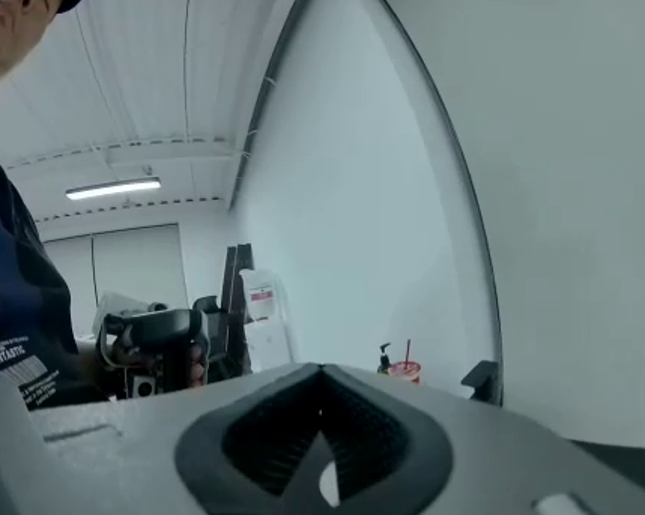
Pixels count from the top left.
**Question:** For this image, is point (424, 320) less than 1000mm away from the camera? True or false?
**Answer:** True.

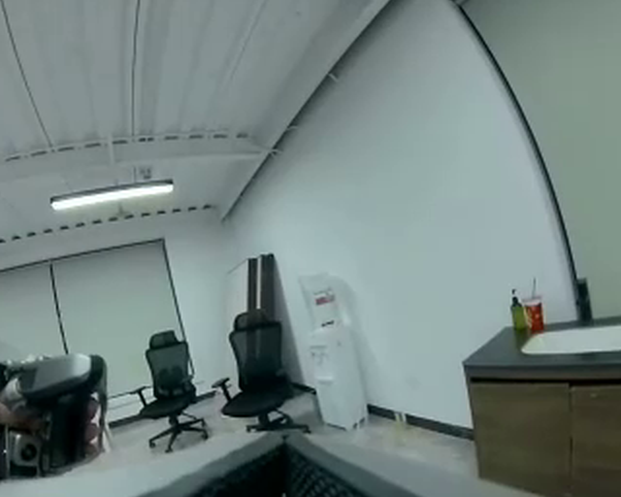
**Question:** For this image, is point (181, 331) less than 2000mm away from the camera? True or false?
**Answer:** False.

